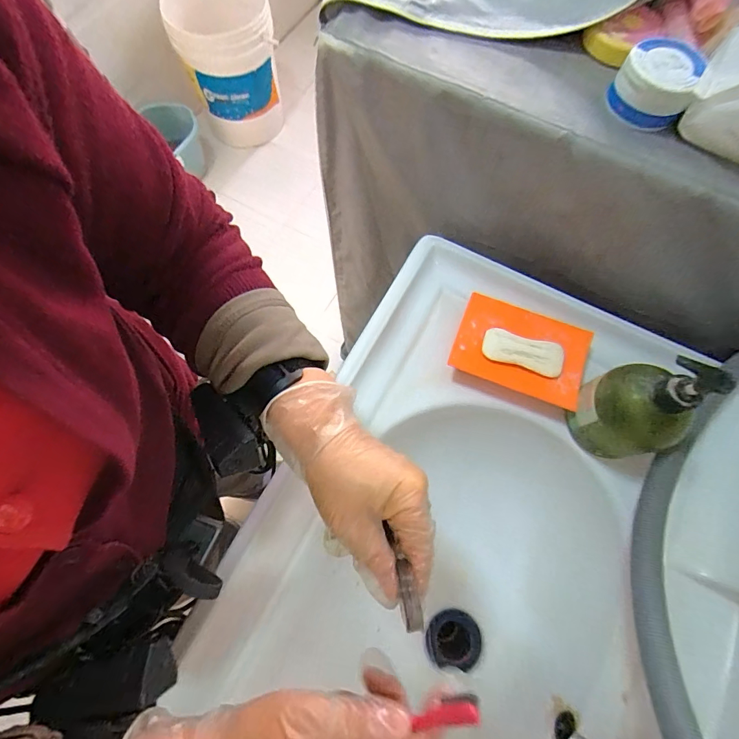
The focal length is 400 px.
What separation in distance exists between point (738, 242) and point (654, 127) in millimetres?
132

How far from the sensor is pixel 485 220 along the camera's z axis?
19.59 inches

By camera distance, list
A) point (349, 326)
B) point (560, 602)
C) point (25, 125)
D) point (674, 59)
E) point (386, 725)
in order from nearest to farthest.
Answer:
point (25, 125)
point (386, 725)
point (674, 59)
point (560, 602)
point (349, 326)

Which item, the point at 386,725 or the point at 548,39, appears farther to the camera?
the point at 548,39

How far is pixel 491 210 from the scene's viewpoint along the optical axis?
0.481 meters

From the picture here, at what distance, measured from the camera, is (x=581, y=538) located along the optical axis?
45.0 centimetres

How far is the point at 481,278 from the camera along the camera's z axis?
489 mm

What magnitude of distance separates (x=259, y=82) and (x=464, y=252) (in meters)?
1.279

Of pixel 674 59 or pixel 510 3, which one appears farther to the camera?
pixel 510 3

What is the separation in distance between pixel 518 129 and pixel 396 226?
245 mm

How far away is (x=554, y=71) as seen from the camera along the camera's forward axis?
0.404 meters

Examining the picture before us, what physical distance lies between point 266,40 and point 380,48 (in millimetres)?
1202

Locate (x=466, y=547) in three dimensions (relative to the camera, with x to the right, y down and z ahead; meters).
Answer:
(0.124, 0.227, 0.512)

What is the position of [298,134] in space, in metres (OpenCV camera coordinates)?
(-0.272, -0.903, 1.543)

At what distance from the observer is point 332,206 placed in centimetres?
62.5

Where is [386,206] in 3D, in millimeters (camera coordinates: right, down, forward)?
(25, -235, 578)

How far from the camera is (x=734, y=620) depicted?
0.379 metres

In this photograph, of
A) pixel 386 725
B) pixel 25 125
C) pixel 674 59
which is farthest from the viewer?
pixel 674 59

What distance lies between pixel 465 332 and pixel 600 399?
149 millimetres

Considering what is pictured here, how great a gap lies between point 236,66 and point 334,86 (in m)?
1.164

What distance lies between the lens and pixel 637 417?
36.6cm

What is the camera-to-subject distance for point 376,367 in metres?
0.475

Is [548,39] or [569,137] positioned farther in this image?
[548,39]
